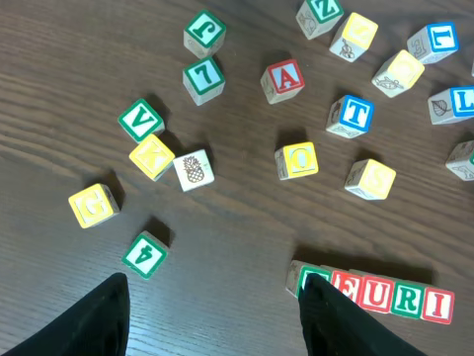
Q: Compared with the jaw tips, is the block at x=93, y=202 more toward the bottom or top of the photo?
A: Top.
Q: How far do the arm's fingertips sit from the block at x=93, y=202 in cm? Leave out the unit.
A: 20.9
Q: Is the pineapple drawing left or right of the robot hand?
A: left
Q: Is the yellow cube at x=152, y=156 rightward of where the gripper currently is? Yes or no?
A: No.
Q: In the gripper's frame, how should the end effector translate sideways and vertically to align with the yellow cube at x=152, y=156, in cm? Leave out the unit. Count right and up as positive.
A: [-5.3, -3.6]
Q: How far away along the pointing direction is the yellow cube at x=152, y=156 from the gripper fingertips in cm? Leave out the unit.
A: 19.4
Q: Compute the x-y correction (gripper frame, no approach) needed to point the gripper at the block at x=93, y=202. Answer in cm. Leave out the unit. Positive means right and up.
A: [-10.3, -6.8]
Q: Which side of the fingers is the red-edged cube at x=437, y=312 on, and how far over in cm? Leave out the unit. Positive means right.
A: +21.1
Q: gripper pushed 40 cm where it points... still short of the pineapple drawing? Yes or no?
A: No.
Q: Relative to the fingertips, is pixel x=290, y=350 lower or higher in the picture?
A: Lower.
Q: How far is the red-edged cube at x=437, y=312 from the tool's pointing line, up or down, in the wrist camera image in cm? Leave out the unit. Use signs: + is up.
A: -17.1
